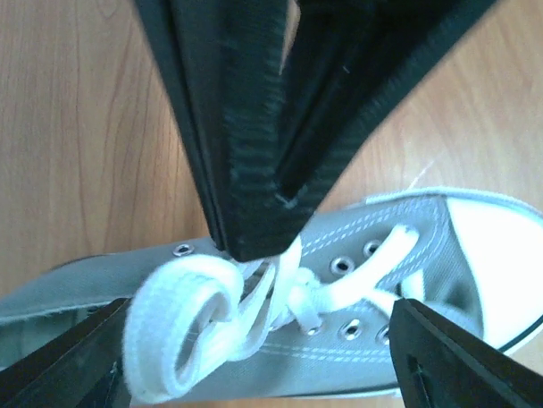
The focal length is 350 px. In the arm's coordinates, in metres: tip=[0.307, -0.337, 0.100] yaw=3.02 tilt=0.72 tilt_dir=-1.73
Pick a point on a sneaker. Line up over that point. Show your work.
Sneaker: at (292, 323)
Spot straight below the gripper: (265, 318)
Error right in the image ≈ 0.010 m
Error up in the image ≈ -0.003 m
Image right, in the arm's axes = (cos(yaw), sin(yaw)) = (cos(3.02), sin(3.02)) = (-0.993, 0.121)
Image up, in the arm's axes = (-sin(yaw), cos(yaw)) = (-0.121, -0.993)
Move = error right × image right + error up × image up = 0.010 × (-0.993, 0.121) + (-0.003) × (-0.121, -0.993) = (-0.010, 0.004) m
New position = tip + move = (0.307, -0.337) + (-0.010, 0.004) = (0.297, -0.333) m
Distance to move = √((-0.010)² + 0.004²) = 0.011 m
Already lined up (within 0.02 m)? 0.011 < 0.02, so yes
